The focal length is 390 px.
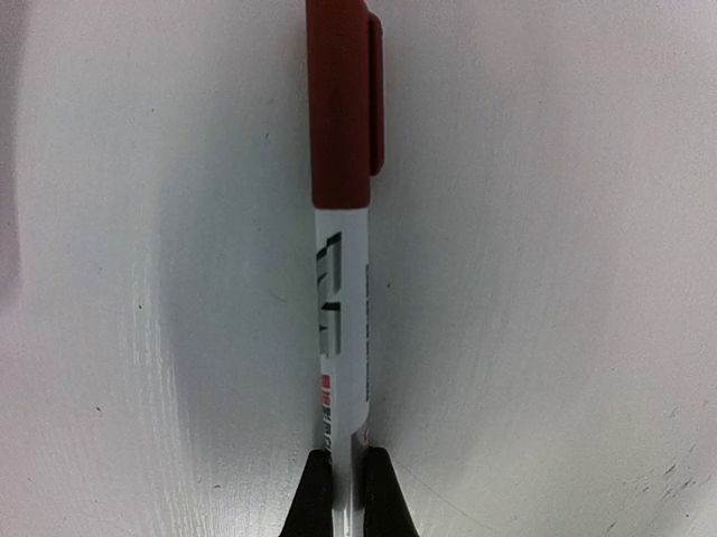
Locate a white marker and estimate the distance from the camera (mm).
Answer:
(342,314), 75 mm

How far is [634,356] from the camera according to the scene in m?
0.09

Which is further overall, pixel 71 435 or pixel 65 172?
pixel 71 435

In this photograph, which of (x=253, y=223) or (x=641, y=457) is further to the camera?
(x=641, y=457)

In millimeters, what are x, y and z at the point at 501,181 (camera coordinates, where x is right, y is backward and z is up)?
(32, -77, 19)

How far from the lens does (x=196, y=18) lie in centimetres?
6.7

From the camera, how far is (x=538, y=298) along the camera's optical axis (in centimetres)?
8.4

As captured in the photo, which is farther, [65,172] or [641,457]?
[641,457]

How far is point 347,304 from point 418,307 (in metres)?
0.02

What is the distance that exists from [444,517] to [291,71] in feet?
0.43

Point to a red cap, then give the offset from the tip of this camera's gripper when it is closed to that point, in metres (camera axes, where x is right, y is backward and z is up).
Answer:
[342, 101], offset (-0.004, 0.030, 0.081)

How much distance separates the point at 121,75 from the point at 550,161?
9.9 centimetres

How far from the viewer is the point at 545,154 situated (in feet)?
0.25

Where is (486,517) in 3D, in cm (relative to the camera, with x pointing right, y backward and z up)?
(4.5, -10.4, -8.2)

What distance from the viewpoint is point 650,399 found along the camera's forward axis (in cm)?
9.4

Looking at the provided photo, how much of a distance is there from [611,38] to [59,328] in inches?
6.40

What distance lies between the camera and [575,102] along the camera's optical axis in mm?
72

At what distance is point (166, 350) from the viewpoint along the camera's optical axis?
87mm

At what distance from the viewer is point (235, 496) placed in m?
0.10
